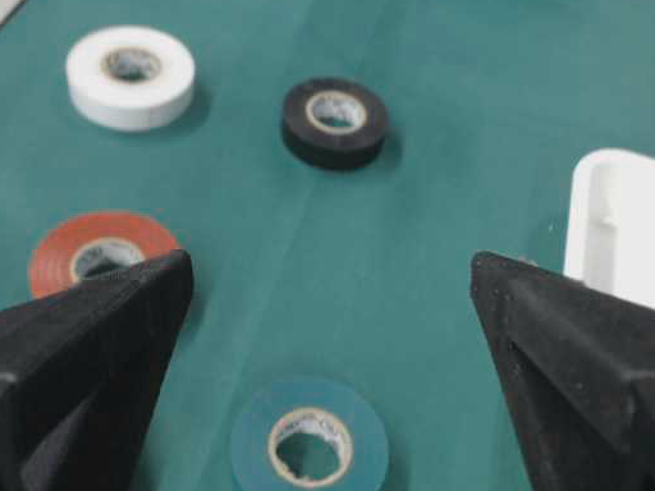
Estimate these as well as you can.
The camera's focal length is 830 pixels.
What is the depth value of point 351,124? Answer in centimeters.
51.9 cm
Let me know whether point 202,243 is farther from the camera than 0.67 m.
nope
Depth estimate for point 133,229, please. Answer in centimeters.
42.2 cm
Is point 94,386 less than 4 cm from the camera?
nope
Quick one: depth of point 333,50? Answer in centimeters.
57.0 cm
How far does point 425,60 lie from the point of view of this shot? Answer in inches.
22.8 in
